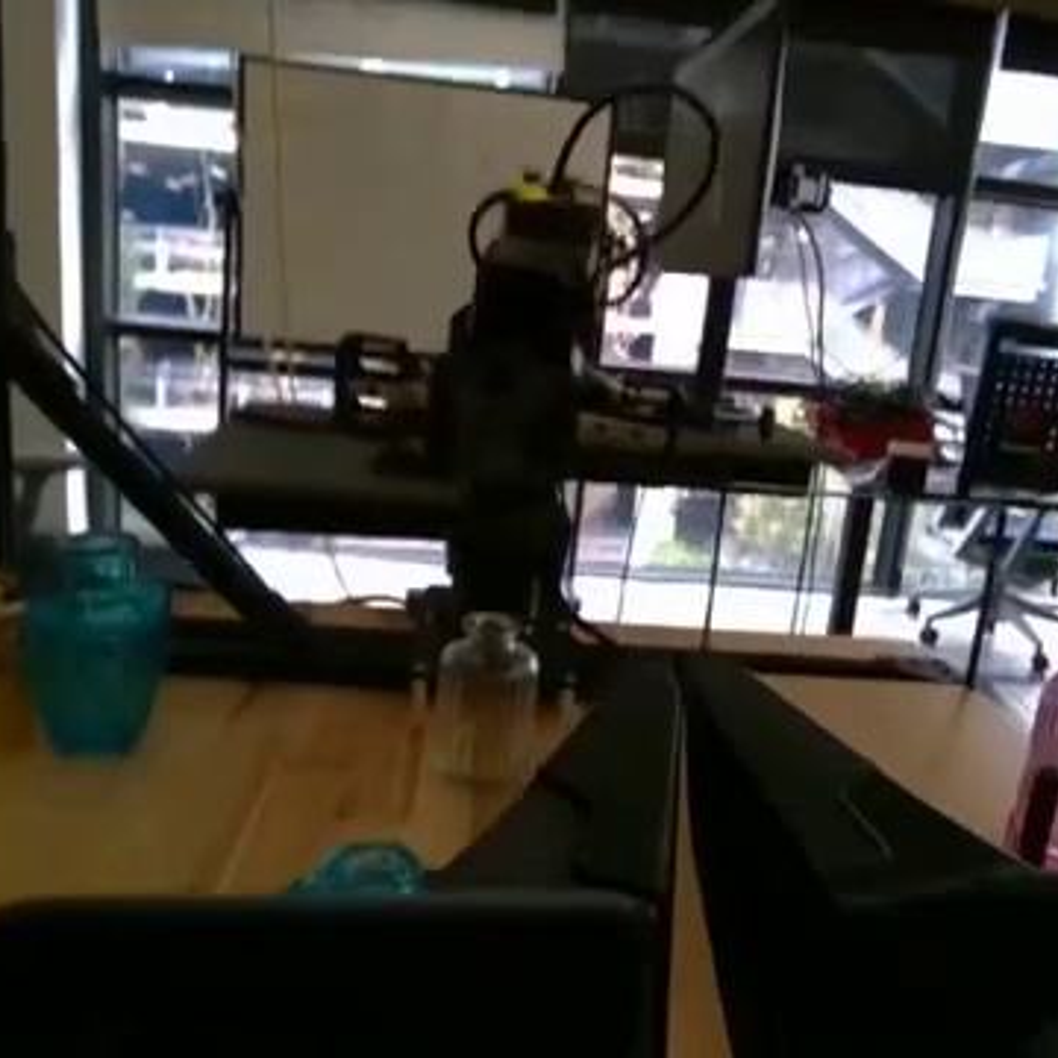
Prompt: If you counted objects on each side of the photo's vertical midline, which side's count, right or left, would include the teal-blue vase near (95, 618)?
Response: left

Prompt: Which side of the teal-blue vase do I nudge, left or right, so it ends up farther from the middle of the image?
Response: right

